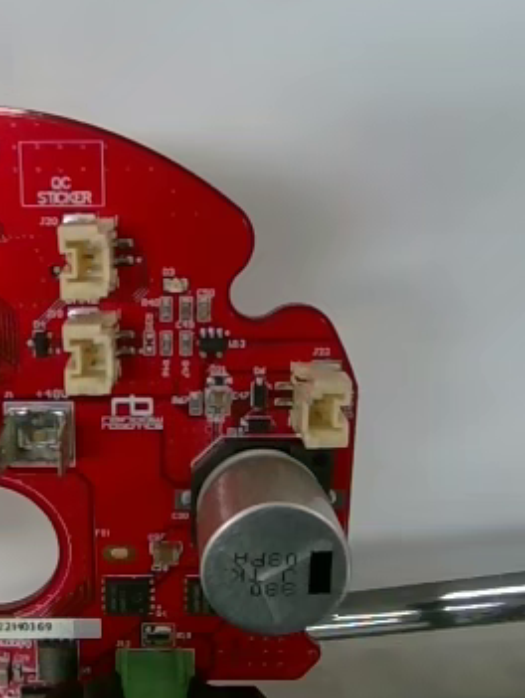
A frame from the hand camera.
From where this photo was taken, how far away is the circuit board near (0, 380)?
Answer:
~10.1 centimeters
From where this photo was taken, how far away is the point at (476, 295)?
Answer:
~14.9 centimeters
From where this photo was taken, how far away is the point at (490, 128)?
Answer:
~13.9 centimeters
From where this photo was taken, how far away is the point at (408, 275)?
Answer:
~14.5 centimeters
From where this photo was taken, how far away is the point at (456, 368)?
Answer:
~15.4 centimeters
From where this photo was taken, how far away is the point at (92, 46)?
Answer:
~12.2 centimeters
